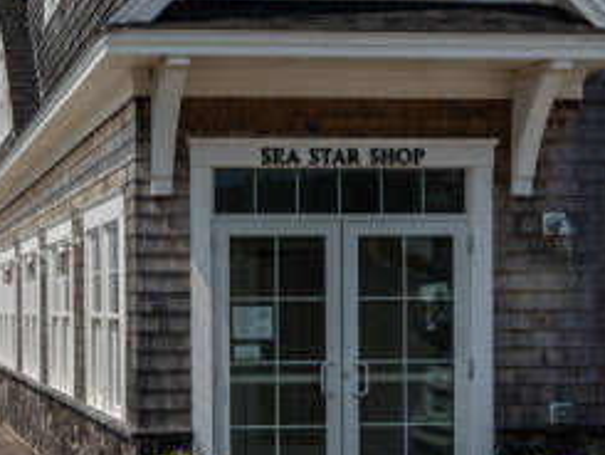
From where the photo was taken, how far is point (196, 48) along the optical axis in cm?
1046

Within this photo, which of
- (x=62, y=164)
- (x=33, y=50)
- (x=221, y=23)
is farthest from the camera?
(x=33, y=50)

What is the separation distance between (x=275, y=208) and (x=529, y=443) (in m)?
2.55

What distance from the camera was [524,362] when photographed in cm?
1183

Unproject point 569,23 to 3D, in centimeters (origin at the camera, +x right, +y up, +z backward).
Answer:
(181, 139, -1078)

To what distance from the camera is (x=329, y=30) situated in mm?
10539

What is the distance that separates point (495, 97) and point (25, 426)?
9.61 meters

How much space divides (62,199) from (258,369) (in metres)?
4.98

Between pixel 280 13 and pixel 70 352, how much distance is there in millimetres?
5809

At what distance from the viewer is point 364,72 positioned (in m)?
11.3

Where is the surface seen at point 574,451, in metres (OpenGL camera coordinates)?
(2.01, -1.65, -11.84)

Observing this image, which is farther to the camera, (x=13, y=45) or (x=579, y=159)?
(x=13, y=45)

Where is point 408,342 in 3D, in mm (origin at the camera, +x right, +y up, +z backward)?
(778, -839, -11733)

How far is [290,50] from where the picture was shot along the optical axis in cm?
1057

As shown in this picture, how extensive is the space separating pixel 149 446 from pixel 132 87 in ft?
8.28

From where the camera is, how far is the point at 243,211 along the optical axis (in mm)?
11619

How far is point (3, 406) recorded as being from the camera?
2277cm

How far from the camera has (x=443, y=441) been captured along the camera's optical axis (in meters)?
11.8

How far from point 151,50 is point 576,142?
3468 mm

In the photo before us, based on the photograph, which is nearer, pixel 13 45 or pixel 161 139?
pixel 161 139

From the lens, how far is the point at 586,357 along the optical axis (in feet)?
39.1

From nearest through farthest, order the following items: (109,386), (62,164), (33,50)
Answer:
1. (109,386)
2. (62,164)
3. (33,50)

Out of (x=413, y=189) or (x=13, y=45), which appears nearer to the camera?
(x=413, y=189)
